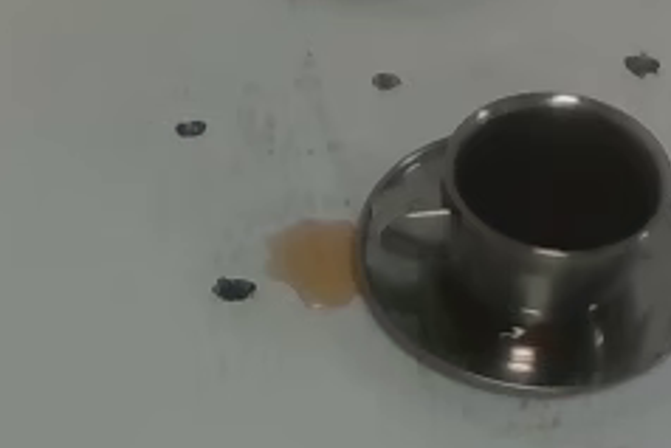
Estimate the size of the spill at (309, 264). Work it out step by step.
True span ≈ 2.3 cm
Edges: (269, 264), (353, 264)
Apparent span = 353 − 269 = 84 px
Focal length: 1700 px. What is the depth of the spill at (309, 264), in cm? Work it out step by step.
Distance from the camera = focal length × true span / apparent span = 1700 × 2.3 / 84 = 46.5 cm
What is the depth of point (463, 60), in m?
0.510
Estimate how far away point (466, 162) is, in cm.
42.7
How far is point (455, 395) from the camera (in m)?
0.437
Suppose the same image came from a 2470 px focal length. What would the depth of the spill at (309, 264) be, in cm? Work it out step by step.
Distance from the camera = focal length × true span / apparent span = 2470 × 2.3 / 84 = 67.6 cm
